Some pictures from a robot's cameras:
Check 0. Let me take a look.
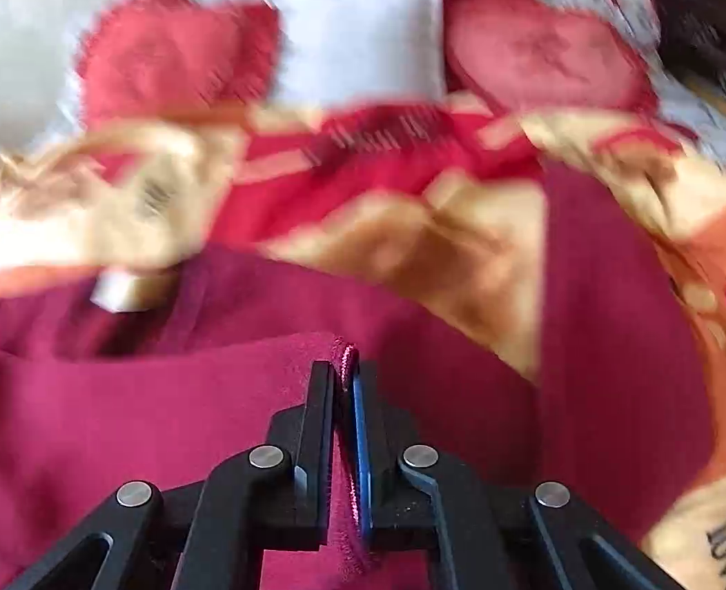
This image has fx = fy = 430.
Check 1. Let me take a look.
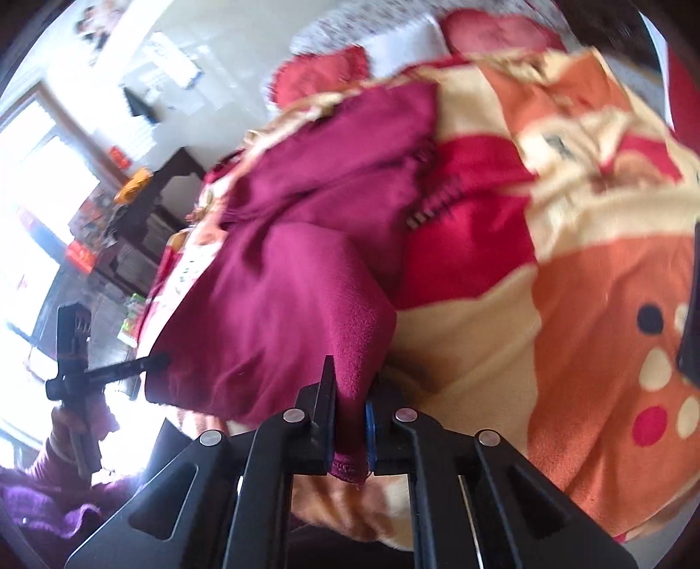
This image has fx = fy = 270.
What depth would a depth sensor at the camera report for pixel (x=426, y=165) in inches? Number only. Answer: 10.0
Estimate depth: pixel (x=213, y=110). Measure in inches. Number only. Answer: 49.5
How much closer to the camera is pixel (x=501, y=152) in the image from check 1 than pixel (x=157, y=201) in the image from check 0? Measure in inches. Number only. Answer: 3.1
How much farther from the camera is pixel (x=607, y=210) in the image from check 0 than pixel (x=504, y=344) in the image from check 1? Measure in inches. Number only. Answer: 4.5
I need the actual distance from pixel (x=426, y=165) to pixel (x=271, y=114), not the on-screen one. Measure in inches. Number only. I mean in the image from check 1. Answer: 44.2
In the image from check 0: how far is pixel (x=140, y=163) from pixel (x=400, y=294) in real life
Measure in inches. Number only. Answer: 11.5
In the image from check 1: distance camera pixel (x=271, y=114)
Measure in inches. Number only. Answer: 39.6
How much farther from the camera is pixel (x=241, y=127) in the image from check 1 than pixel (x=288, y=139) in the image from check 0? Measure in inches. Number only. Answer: 38.0
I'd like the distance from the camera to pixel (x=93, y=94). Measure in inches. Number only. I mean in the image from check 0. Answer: 23.3
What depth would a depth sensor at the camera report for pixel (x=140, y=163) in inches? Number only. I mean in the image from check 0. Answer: 13.8
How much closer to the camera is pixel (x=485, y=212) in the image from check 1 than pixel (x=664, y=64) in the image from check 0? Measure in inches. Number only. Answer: 22.6
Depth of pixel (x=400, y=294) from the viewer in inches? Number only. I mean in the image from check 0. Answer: 8.5
